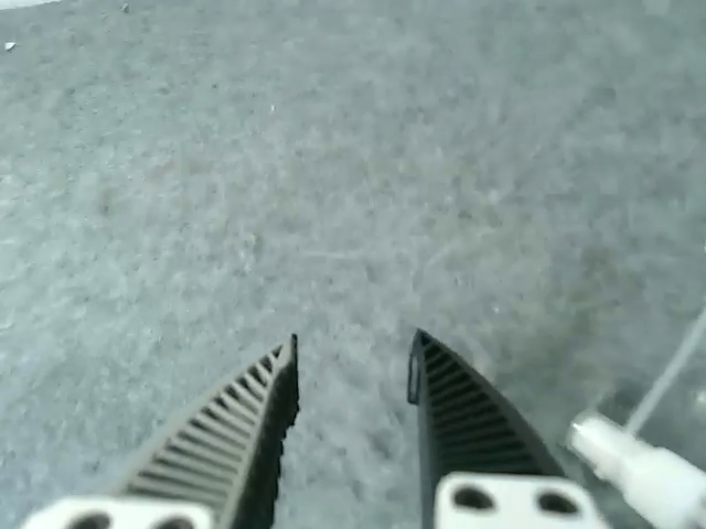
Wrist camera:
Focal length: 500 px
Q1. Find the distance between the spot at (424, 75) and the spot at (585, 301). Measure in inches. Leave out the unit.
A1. 5.1

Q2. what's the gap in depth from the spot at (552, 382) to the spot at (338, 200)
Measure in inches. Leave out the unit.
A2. 1.8

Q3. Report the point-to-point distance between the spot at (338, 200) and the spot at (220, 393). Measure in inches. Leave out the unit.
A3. 5.5

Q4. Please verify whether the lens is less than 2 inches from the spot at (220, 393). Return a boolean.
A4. False

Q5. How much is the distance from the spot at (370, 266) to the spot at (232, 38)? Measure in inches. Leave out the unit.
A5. 6.4

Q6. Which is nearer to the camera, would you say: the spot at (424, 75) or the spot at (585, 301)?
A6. spot at (585, 301)

